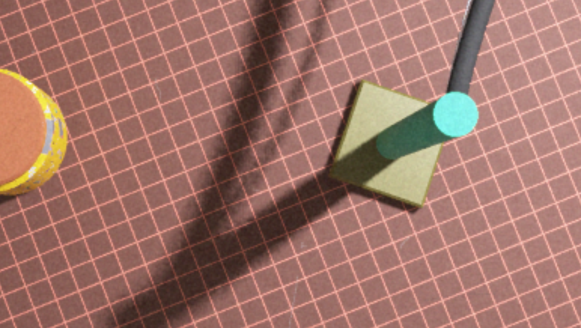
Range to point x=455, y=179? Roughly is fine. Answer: 1.09m
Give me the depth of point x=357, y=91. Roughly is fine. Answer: 1.09m
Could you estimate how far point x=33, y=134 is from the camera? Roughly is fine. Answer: 0.96m
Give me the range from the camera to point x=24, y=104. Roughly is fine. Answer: 0.96m
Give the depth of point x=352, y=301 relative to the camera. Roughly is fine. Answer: 1.09m
